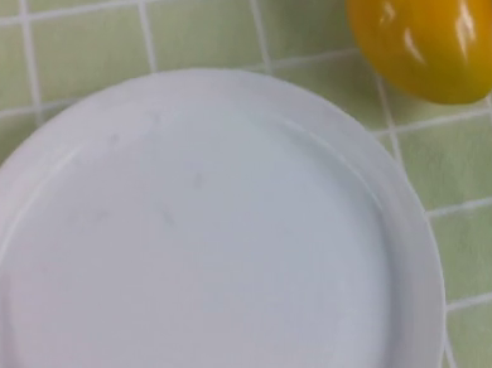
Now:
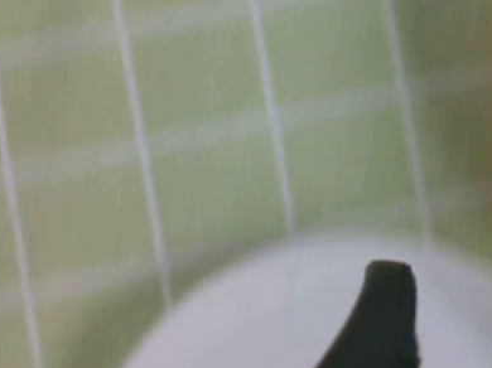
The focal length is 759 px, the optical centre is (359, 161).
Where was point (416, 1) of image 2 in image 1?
out of view
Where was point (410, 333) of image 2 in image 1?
on the gripper
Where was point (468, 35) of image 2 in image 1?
out of view
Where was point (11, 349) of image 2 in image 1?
out of view
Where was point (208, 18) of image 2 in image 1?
out of view
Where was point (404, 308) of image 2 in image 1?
on the gripper
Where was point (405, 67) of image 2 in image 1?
out of view
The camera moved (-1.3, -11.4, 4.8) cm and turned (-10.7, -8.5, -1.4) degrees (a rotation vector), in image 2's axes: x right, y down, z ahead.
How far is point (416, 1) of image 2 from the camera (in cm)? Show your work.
Match in image 1: out of view, so can't triangulate
Estimated depth ≈ 27.9 cm
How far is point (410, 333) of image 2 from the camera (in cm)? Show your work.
Match in image 1: it moves with the camera, so can't triangulate
Estimated depth ≈ 8.9 cm
